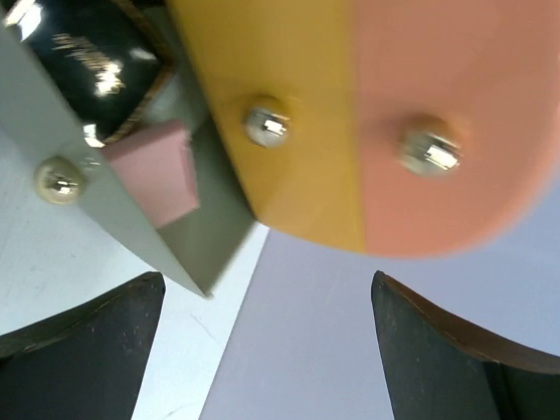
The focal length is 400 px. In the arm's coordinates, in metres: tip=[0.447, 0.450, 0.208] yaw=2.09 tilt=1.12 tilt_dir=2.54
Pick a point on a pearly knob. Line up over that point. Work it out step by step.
Pearly knob: pixel (58, 181)
Going straight down, the gripper lands at: (2, 199)
Gap right in the image ~ -0.004 m
Gap up in the image ~ 0.023 m
Image right, in the arm's axes = (cos(yaw), sin(yaw)) = (cos(2.09), sin(2.09)) = (-0.496, 0.868)
Image up, in the arm's axes = (-sin(yaw), cos(yaw)) = (-0.868, -0.496)
Move = gap right * image right + gap up * image up = -0.004 * (-0.496, 0.868) + 0.023 * (-0.868, -0.496) = (-0.018, -0.015) m
Target = tip + move = (0.447, 0.450) + (-0.018, -0.015) = (0.429, 0.435) m
Distance to move = sqrt((-0.018)**2 + (-0.015)**2) = 0.023 m
Lined up to begin with (within 0.02 m)? 0.023 >= 0.02, so no
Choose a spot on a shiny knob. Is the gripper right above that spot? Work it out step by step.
Shiny knob: pixel (266, 124)
Going straight down, the gripper lands at: (2, 199)
Gap right in the image ~ 0.052 m
Gap up in the image ~ 0.047 m
Image right, in the arm's axes = (cos(yaw), sin(yaw)) = (cos(2.09), sin(2.09)) = (-0.496, 0.868)
Image up, in the arm's axes = (-sin(yaw), cos(yaw)) = (-0.868, -0.496)
Move = gap right * image right + gap up * image up = 0.052 * (-0.496, 0.868) + 0.047 * (-0.868, -0.496) = (-0.067, 0.022) m
Target = tip + move = (0.447, 0.450) + (-0.067, 0.022) = (0.380, 0.472) m
Distance to move = sqrt((-0.067)**2 + 0.022**2) = 0.071 m
Lined up (within 0.02 m)? 0.071 >= 0.02, so no
